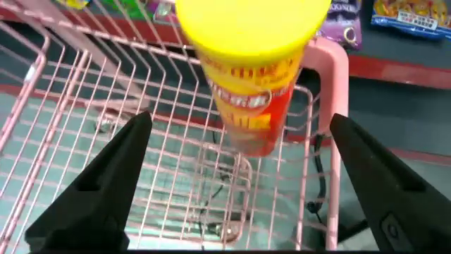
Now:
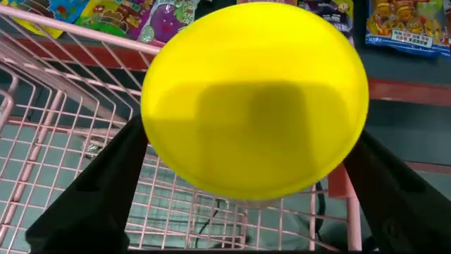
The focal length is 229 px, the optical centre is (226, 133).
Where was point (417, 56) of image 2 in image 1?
[421, 39]
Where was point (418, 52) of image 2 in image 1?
[422, 34]
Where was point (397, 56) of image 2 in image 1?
[401, 38]
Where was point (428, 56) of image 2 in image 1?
[432, 38]
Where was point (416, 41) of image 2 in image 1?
[421, 23]
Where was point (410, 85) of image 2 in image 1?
[412, 66]
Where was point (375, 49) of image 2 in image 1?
[379, 30]
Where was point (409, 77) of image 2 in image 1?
[412, 59]
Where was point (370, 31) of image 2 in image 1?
[376, 12]
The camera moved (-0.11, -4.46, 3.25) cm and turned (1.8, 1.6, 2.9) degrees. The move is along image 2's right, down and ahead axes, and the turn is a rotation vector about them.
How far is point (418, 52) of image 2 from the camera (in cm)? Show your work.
Same point in image 1: (422, 34)
Lens distortion: small
Without the rotation = (422, 34) rotated by (-1.8, -1.6, -2.9) degrees = (404, 35)
Disparity in y = 35 - 52 = -17 px
Pixels from centre = 35 - 133 = -98 px
Depth = (focal length * move down - pixels from centre * move ahead) / disparity = (229 * (-4.46) - (-98) * 3.25) / (-17) = (-1021.34 - (-318.5)) / (-17) = -702.84 / (-17) = 41.3 cm
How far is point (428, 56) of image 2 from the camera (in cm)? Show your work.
Same point in image 1: (432, 38)
Lens distortion: small
Without the rotation = (432, 38) rotated by (-1.8, -1.6, -2.9) degrees = (414, 39)
Disparity in y = 39 - 56 = -17 px
Pixels from centre = 39 - 133 = -94 px
Depth = (focal length * move down - pixels from centre * move ahead) / disparity = (229 * (-4.46) - (-94) * 3.25) / (-17) = (-1021.34 - (-305.5)) / (-17) = -715.84 / (-17) = 42.1 cm
